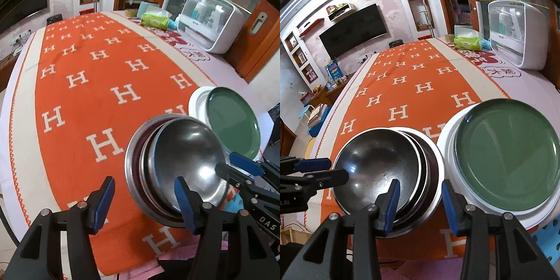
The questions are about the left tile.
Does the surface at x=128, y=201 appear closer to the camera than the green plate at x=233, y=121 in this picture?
yes
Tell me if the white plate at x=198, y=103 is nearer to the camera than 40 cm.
yes
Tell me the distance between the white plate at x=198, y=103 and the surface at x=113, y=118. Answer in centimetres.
17.1
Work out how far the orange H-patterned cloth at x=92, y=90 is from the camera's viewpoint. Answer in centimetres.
24.0
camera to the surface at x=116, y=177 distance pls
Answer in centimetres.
18.3
